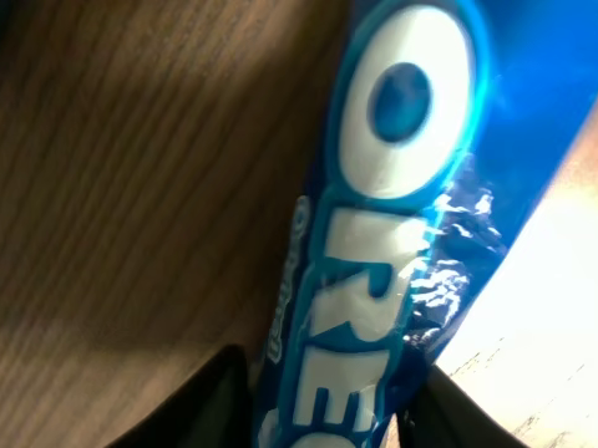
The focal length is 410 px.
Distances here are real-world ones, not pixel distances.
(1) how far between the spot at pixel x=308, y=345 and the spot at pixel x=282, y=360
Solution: About 0.6 cm.
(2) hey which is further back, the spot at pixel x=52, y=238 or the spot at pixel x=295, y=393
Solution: The spot at pixel x=52, y=238, it's more distant.
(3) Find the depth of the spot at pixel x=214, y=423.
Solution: I'd estimate 7.1 cm.
